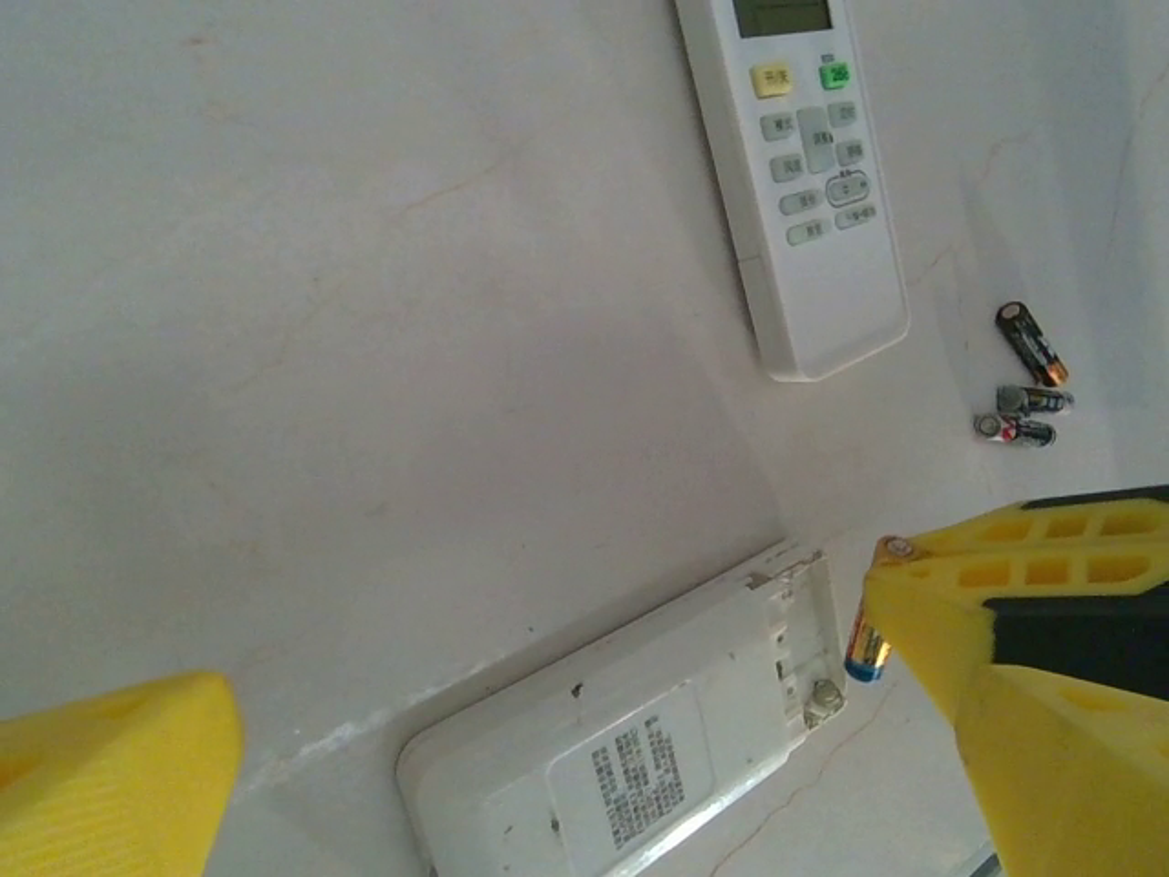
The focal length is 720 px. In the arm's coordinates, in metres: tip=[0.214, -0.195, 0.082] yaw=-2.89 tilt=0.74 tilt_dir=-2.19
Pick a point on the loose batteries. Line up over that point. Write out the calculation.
Loose batteries: at (1036, 401)
Going straight down, the gripper lands at: (412, 607)
Gap right in the picture ≈ 0.242 m
Gap up in the picture ≈ 0.047 m
Picture right, in the arm's axes = (cos(yaw), sin(yaw)) = (cos(-2.89), sin(-2.89)) = (-0.969, -0.249)
Picture up, in the arm's axes = (-sin(yaw), cos(yaw)) = (0.249, -0.969)
Move = gap right * picture right + gap up * picture up = 0.242 * (-0.969, -0.249) + 0.047 * (0.249, -0.969) = (-0.223, -0.106) m
New position = tip + move = (0.214, -0.195) + (-0.223, -0.106) = (-0.009, -0.301) m
Distance to move = sqrt((-0.223)^2 + (-0.106)^2) = 0.247 m
Lined up to begin with (within 0.02 m)? 0.247 >= 0.02, so no
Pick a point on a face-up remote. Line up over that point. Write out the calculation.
Face-up remote: at (795, 174)
Going straight down, the gripper lands at: (412, 607)
Gap right in the picture ≈ 0.096 m
Gap up in the picture ≈ 0.102 m
Picture right, in the arm's axes = (cos(yaw), sin(yaw)) = (cos(-2.89), sin(-2.89)) = (-0.969, -0.249)
Picture up, in the arm's axes = (-sin(yaw), cos(yaw)) = (0.249, -0.969)
Move = gap right * picture right + gap up * picture up = 0.096 * (-0.969, -0.249) + 0.102 * (0.249, -0.969) = (-0.068, -0.123) m
New position = tip + move = (0.214, -0.195) + (-0.068, -0.123) = (0.146, -0.318) m
Distance to move = sqrt((-0.068)^2 + (-0.123)^2) = 0.141 m
Lined up to begin with (within 0.02 m)? 0.141 >= 0.02, so no
